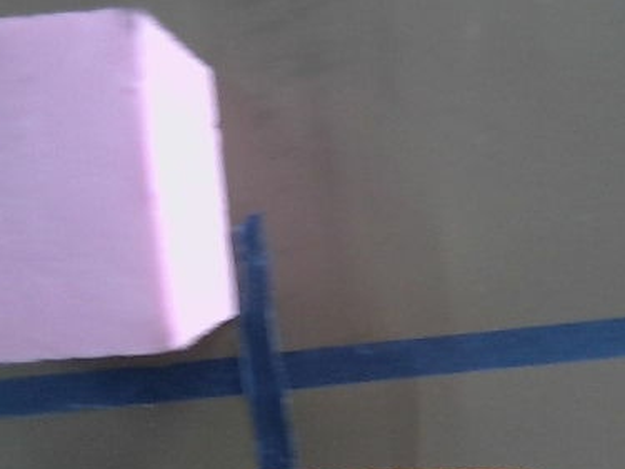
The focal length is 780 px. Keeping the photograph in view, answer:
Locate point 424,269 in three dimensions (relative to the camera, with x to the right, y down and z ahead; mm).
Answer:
(28, 9, 196)

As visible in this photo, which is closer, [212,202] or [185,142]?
[185,142]

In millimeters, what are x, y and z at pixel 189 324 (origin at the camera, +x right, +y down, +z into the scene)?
(-23, 17, 149)

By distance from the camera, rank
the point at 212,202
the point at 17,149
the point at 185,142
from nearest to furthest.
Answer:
1. the point at 17,149
2. the point at 185,142
3. the point at 212,202

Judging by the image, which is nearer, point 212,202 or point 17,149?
point 17,149

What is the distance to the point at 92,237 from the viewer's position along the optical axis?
14.1 centimetres

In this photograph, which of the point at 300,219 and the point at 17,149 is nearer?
the point at 17,149

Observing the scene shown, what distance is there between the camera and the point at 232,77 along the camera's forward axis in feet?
0.65

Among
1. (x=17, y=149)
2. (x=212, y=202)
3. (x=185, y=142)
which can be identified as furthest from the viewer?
(x=212, y=202)

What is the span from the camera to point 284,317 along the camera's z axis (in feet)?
0.65

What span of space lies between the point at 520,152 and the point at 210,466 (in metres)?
0.11

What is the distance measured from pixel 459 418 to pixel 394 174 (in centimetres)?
6.4

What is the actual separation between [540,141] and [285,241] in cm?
6.9

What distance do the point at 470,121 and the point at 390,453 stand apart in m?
0.09

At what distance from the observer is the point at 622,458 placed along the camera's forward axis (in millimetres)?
191

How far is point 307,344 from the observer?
0.649ft

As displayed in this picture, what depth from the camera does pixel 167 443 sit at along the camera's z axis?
0.20 m

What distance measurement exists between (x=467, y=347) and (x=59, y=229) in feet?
0.34

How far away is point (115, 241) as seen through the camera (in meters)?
0.14

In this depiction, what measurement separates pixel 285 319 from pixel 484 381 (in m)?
0.05

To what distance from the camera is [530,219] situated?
193 mm

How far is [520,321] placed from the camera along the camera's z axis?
7.62 inches

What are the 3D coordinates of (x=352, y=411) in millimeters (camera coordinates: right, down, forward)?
(10, 45, 197)
